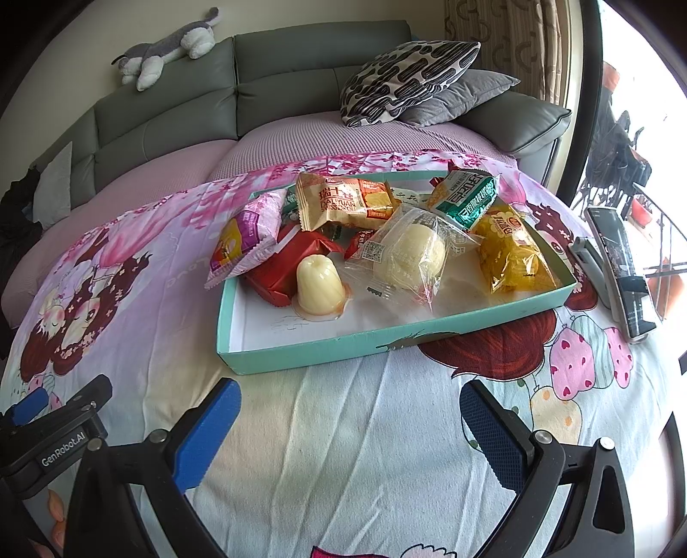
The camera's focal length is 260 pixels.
Which of the two, the point at (275, 311) or the point at (355, 510), is further from the camera? Tell me briefly. The point at (275, 311), I'd say.
Which of the two, the point at (189, 154) or the point at (269, 193), is further from the camera? Tell me briefly. The point at (189, 154), I'd say.
Which of the two, the point at (215, 238) or the point at (272, 373), is further from the camera? Tell me briefly. The point at (215, 238), I'd say.
What's the depth to the point at (143, 209)? Tell me briefly. Close to 38.0 cm.
